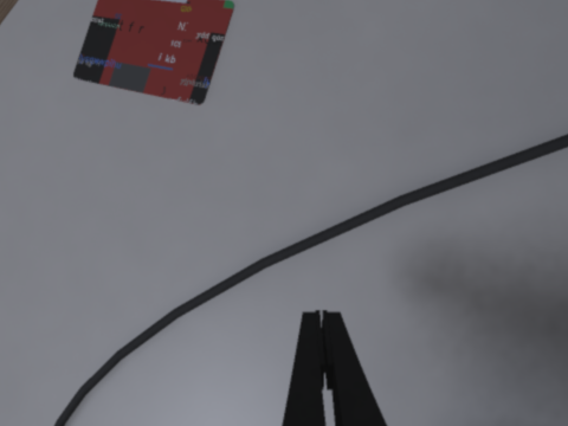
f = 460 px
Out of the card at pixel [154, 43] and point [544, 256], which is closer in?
Point [544, 256]
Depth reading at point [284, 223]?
0.201m
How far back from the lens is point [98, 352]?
0.223m
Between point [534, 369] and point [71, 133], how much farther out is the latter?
0.085m
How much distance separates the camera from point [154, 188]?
0.226m
